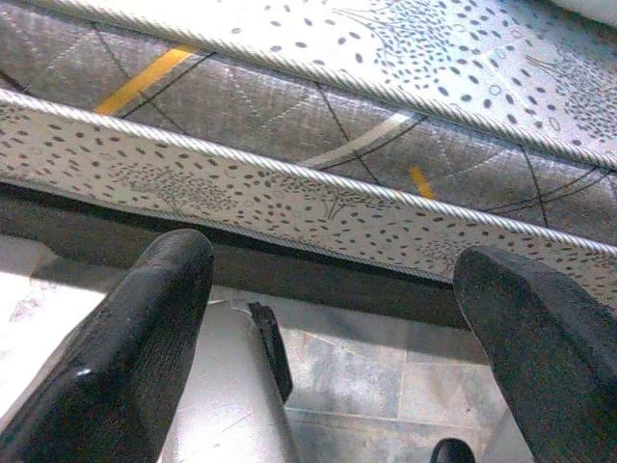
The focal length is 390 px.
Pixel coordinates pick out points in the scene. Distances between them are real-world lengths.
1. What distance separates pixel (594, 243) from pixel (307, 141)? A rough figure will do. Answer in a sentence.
It comes to 10 inches.
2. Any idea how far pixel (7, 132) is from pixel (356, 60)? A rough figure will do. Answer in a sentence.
I get 10 inches.
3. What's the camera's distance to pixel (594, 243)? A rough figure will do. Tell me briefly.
Roughly 13 inches from the viewpoint.
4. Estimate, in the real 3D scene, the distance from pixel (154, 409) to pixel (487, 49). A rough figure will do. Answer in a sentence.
It comes to 13 inches.
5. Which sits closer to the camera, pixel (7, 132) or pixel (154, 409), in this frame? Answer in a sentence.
Pixel (154, 409) is the nearer one.
